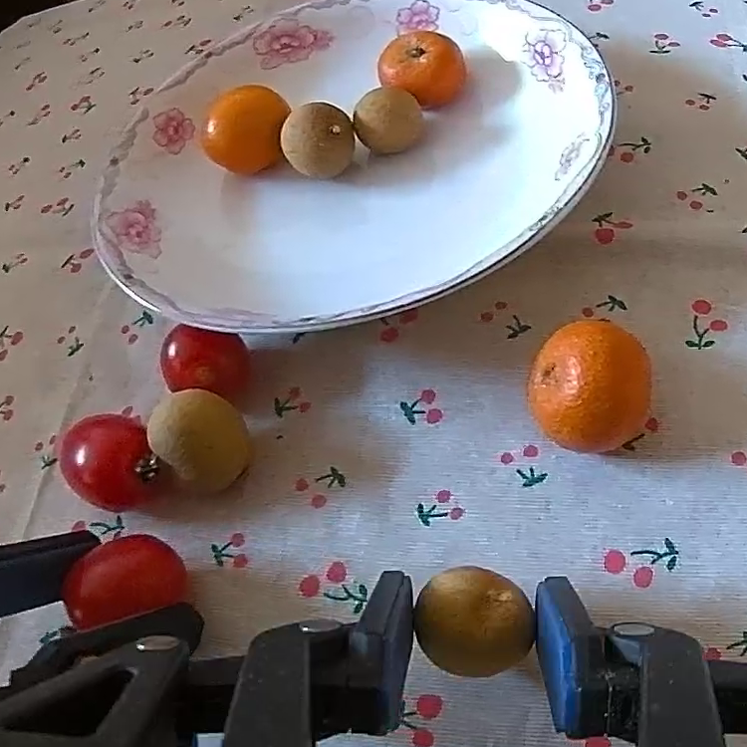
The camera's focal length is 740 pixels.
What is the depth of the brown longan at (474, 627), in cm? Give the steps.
True size ≈ 2.1 cm
Opposite edges: (474, 567), (474, 677)
Apparent size = 677 - 567 = 110 px
Distance = focal length * true size / apparent size = 740 * 2.1 / 110 = 14.1 cm
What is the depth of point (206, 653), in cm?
19.1
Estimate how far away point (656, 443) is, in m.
0.20
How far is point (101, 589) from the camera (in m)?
0.17
